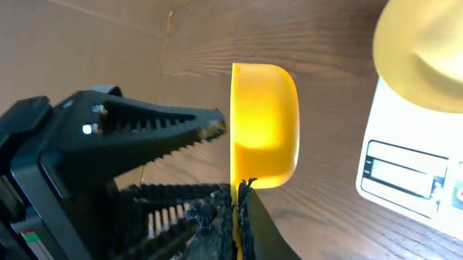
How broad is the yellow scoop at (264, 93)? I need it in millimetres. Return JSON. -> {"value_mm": 29}
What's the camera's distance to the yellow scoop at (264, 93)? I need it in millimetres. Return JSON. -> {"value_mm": 109}
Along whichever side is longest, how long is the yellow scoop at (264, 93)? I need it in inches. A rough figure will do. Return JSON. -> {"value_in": 2}
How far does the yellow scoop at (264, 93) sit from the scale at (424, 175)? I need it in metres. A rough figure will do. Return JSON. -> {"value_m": 0.21}
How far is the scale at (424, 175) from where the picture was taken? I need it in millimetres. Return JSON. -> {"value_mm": 228}
